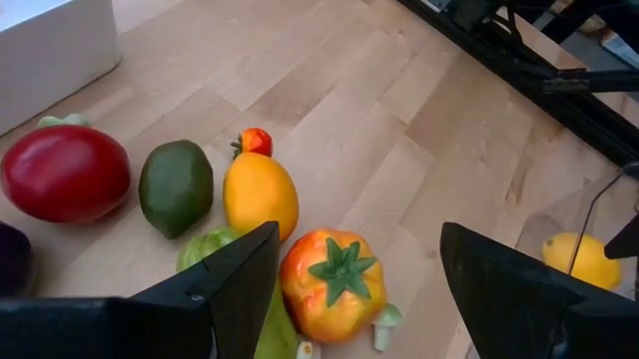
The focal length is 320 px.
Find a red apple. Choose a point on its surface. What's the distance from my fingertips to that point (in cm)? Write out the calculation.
Where the fingertips would meet: pixel (352, 239), depth ≈ 11.0 cm
Red apple: pixel (65, 172), depth ≈ 20.1 cm
Ahead = object depth - fingertip depth = 20.1 - 11.0 = 9.1 cm
Right of the fingertips ≈ -17.2 cm
Down from the fingertips ≈ -2.6 cm
Distance = sqrt(ahead^2 + right^2 + down^2) = sqrt(9.1^2 + (-17.2)^2 + (-2.6)^2) = 19.6 cm
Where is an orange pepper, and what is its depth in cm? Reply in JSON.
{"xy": [332, 284], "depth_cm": 21.5}
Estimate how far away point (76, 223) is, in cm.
21.8
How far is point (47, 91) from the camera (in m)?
0.256
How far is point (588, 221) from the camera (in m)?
0.410
